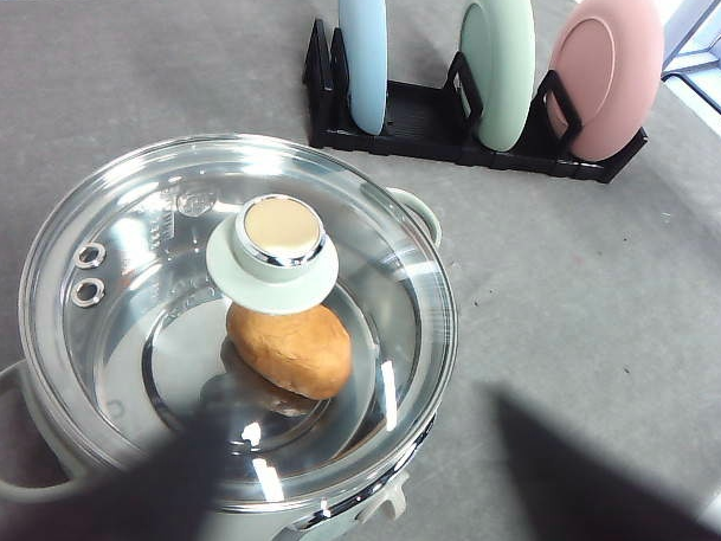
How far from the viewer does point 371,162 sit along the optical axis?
2.028 feet

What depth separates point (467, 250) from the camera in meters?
0.58

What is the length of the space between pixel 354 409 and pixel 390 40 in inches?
22.51

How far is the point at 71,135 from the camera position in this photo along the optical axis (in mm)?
521

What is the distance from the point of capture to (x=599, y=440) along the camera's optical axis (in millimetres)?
489

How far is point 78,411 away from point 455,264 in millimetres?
390

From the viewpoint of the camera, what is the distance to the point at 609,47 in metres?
0.58

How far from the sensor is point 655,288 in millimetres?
629

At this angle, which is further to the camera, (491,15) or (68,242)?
(491,15)

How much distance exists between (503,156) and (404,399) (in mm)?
427

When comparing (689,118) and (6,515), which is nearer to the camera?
(6,515)

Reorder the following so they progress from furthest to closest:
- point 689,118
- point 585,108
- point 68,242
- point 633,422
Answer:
point 689,118 > point 585,108 > point 633,422 > point 68,242

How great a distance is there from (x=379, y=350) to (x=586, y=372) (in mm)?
237

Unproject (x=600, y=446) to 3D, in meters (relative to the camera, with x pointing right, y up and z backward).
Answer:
(0.217, -0.160, -0.485)

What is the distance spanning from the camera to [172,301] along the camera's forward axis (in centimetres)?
40.6

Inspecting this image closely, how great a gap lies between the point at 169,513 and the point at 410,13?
2.873 ft

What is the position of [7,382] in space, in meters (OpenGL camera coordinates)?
(-0.177, -0.056, -0.275)

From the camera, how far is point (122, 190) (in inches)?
13.21

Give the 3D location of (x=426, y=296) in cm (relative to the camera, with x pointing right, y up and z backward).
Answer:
(4.5, -1.8, -36.6)

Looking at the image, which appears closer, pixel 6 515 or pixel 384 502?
pixel 384 502

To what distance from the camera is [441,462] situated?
1.434 feet

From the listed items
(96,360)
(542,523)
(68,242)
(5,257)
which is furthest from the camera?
(5,257)
